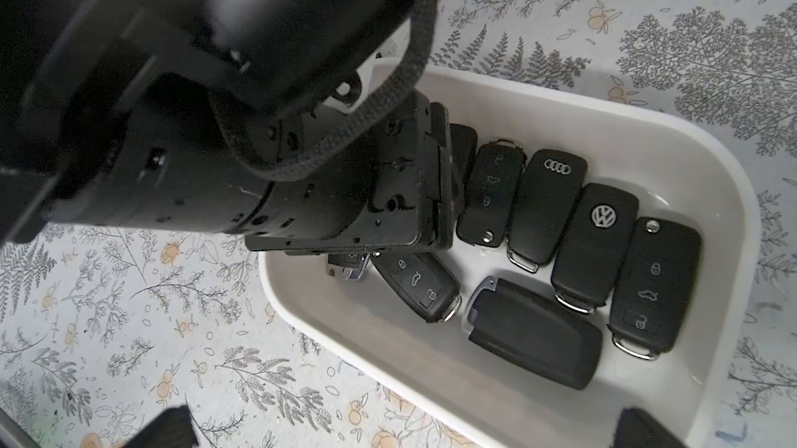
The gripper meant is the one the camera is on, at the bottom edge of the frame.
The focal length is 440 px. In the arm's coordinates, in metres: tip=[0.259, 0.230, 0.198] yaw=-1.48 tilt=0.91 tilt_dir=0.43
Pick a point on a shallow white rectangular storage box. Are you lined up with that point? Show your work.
Shallow white rectangular storage box: at (545, 425)
Where the gripper would land, going straight down: (527, 395)
Offset right in the image ≈ 0.010 m
Offset up in the image ≈ -0.014 m
Image right, in the arm's axes = (cos(yaw), sin(yaw)) = (cos(-1.48), sin(-1.48)) = (0.091, -0.996)
Image up, in the arm's axes = (-sin(yaw), cos(yaw)) = (0.996, 0.091)
Move = offset right × image right + offset up × image up = 0.010 × (0.091, -0.996) + (-0.014) × (0.996, 0.091) = (-0.013, -0.011) m
Target = tip + move = (0.259, 0.230) + (-0.013, -0.011) = (0.246, 0.219) m
Length of the move = √((-0.013)² + (-0.011)²) = 0.017 m
Lined up (within 0.02 m)? 0.017 < 0.02, so yes
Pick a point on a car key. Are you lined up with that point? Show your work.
Car key: at (665, 247)
Where the gripper would land, going straight down: (527, 395)
Offset right in the image ≈ 0.081 m
Offset up in the image ≈ 0.069 m
Image right, in the arm's axes = (cos(yaw), sin(yaw)) = (cos(-1.48), sin(-1.48)) = (0.091, -0.996)
Image up, in the arm's axes = (-sin(yaw), cos(yaw)) = (0.996, 0.091)
Move = offset right × image right + offset up × image up = 0.081 × (0.091, -0.996) + 0.069 × (0.996, 0.091) = (0.076, -0.074) m
Target = tip + move = (0.259, 0.230) + (0.076, -0.074) = (0.335, 0.156) m
Length of the move = √(0.076² + (-0.074)²) = 0.106 m
Lined up (within 0.02 m)? 0.106 ≥ 0.02, so no
